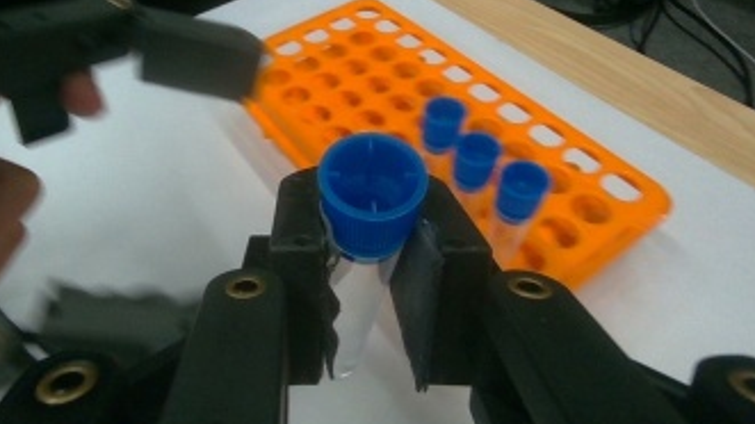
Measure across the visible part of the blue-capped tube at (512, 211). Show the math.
Actual size ≈ 1.4 cm
Opposite edges: (496, 204), (531, 221)
Apparent size = √((531 − 496)² + (221 − 204)²) = 39 px
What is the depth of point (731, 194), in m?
0.29
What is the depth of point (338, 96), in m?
0.30
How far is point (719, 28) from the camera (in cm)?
139.2
